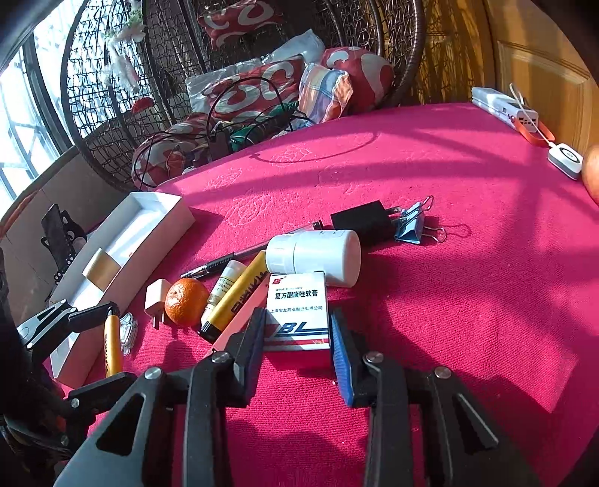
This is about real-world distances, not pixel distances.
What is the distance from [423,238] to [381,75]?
344 millimetres

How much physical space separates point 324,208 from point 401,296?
11.1 centimetres

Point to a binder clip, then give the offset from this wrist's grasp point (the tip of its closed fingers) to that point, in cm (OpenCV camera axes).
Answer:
(411, 224), offset (7.9, -5.7, 1.8)

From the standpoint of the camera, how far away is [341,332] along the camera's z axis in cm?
9.5

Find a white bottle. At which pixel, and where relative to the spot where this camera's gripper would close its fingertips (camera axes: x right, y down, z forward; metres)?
[314, 257], offset (0.009, -0.034, 0.003)

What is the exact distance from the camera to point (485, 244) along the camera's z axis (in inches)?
5.09

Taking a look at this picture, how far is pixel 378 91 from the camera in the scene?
1.027 ft

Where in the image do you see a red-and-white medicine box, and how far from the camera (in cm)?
(297,311), 11.3 cm

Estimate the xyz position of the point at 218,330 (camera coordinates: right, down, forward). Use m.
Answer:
(-0.052, 0.051, 0.140)

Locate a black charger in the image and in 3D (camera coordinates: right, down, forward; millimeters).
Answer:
[363,222], at (46, -21, 156)

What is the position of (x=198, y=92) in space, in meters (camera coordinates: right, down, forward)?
(-0.376, -0.612, 0.662)

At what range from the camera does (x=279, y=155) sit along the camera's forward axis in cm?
31.8

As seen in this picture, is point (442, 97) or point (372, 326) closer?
point (372, 326)

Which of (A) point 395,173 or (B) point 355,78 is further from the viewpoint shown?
(B) point 355,78

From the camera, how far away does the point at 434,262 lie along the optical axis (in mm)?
138

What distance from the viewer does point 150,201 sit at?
332 millimetres

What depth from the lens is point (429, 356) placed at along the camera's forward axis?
0.338 ft

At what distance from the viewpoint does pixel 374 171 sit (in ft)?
0.73

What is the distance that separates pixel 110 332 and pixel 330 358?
15.9 centimetres

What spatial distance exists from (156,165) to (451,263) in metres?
0.57

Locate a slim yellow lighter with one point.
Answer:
(234, 295)

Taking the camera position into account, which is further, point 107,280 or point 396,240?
point 107,280
